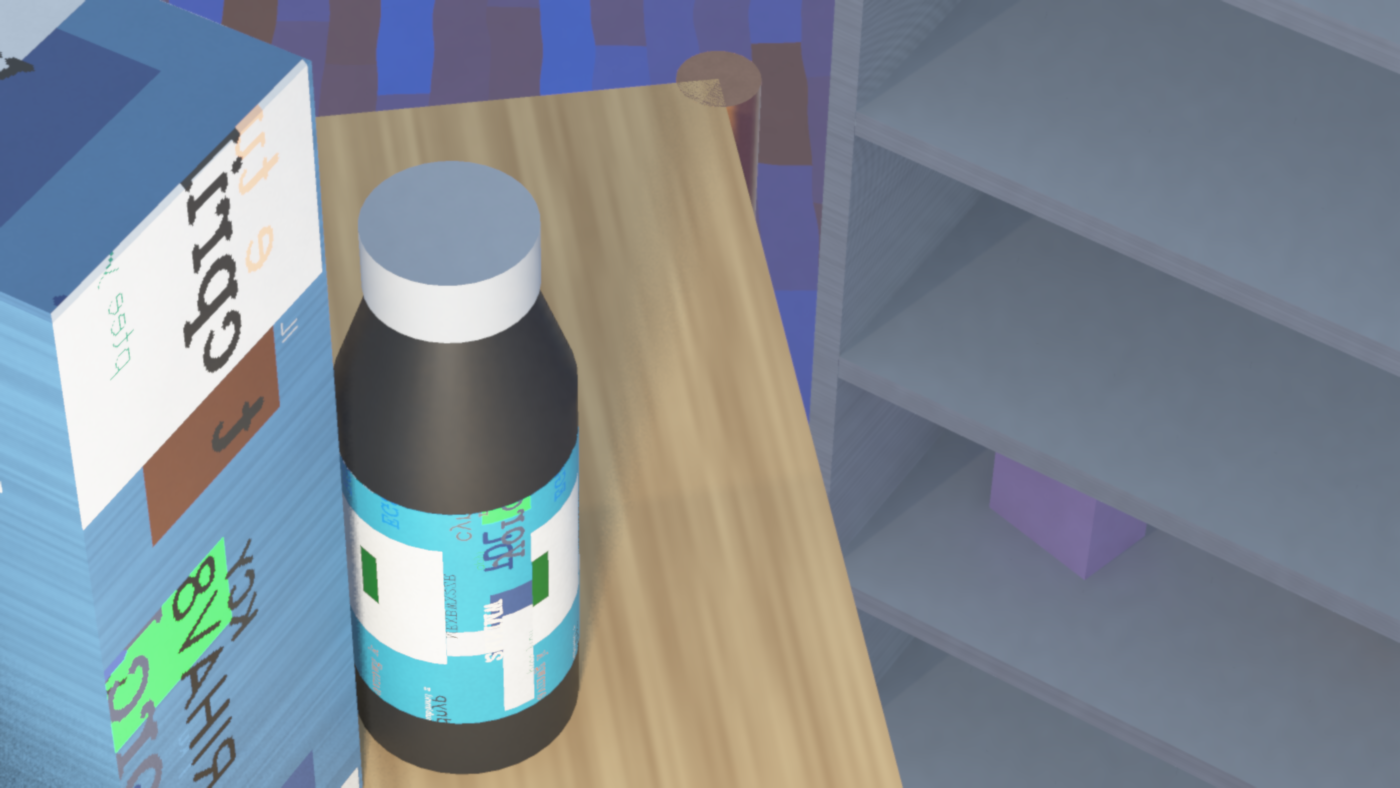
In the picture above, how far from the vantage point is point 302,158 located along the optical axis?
563mm

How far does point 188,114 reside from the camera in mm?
544

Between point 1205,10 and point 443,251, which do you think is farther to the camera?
point 1205,10

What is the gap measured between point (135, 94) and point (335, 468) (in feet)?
0.302

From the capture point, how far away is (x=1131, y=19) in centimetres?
188.5

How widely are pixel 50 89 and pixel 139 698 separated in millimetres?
99

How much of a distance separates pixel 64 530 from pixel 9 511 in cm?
1.0

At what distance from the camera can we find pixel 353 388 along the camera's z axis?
628 mm

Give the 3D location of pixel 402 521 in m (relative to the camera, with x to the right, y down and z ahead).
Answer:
(-0.051, 0.022, 0.637)

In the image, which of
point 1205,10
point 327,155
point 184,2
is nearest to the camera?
point 327,155

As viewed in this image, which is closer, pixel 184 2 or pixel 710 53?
pixel 710 53

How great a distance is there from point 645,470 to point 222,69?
0.207m

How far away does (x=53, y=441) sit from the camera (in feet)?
1.751

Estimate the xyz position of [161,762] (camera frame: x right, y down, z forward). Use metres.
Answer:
(-0.086, 0.059, 0.599)

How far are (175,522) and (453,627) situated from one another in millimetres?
94

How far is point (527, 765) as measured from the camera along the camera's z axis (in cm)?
68.6

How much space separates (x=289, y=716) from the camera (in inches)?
25.09

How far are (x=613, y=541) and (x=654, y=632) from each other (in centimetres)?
2.4

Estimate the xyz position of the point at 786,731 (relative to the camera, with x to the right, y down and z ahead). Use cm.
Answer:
(1.6, 6.3, 69.3)

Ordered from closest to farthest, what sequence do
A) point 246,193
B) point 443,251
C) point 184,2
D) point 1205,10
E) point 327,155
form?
point 246,193, point 443,251, point 327,155, point 1205,10, point 184,2

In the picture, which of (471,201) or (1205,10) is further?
(1205,10)

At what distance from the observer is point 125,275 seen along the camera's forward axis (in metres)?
0.528

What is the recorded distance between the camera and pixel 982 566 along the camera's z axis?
208.5cm
